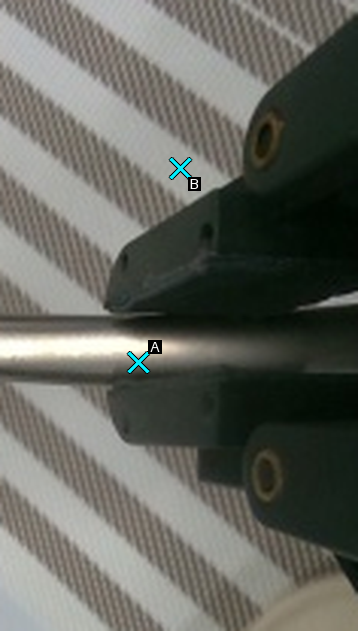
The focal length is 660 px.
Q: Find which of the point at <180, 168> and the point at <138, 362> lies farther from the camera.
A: point at <180, 168>
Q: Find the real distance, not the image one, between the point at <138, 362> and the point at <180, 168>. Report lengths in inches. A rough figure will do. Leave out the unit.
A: 3
